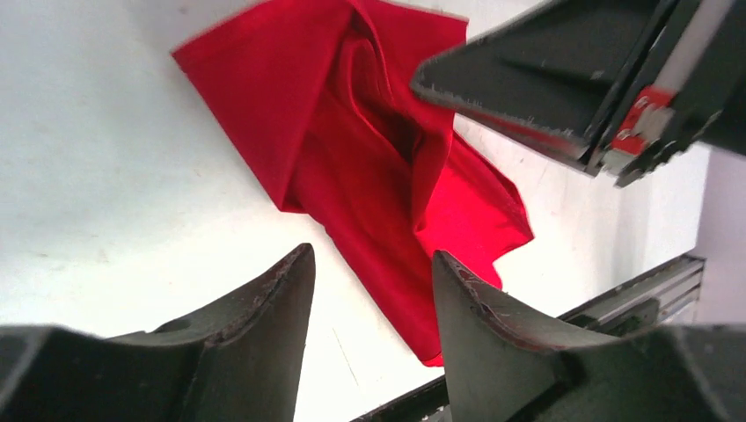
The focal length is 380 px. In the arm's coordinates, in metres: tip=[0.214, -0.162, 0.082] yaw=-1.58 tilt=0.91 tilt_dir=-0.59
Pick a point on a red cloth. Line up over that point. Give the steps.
Red cloth: pixel (299, 70)
Spot straight below the gripper: (293, 227)
Offset right in the image ≈ -0.001 m
Offset up in the image ≈ 0.080 m
Image right, in the arm's axes = (cos(yaw), sin(yaw)) = (cos(-1.58), sin(-1.58)) = (-0.009, -1.000)
Image up, in the arm's axes = (-sin(yaw), cos(yaw)) = (1.000, -0.009)
Move = offset right × image right + offset up × image up = -0.001 × (-0.009, -1.000) + 0.080 × (1.000, -0.009) = (0.080, 0.000) m
Goal = tip + move = (0.214, -0.162) + (0.080, 0.000) = (0.294, -0.162) m
Length of the move = √(0.080² + 0.000²) = 0.080 m
Lined up to begin with (within 0.02 m)? 0.080 ≥ 0.02, so no
